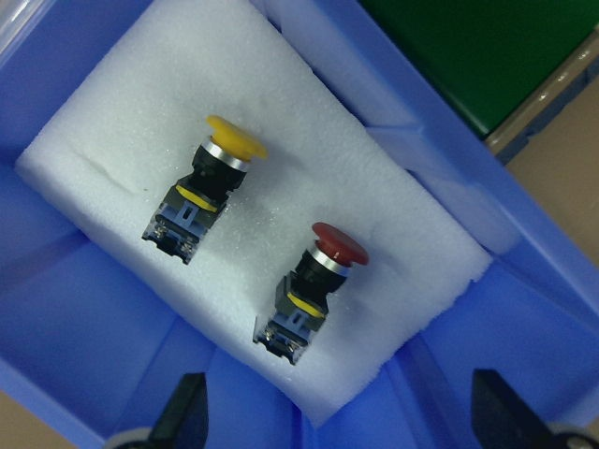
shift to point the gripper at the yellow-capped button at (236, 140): left: 0.048 metres, up: 0.094 metres
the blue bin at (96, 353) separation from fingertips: 0.125 metres
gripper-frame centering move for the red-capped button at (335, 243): right: 0.006 metres, up: 0.037 metres
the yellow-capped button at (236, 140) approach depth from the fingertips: 0.083 metres
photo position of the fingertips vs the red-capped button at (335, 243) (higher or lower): lower
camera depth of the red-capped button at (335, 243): 0.247 metres
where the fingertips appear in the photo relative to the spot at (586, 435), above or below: above
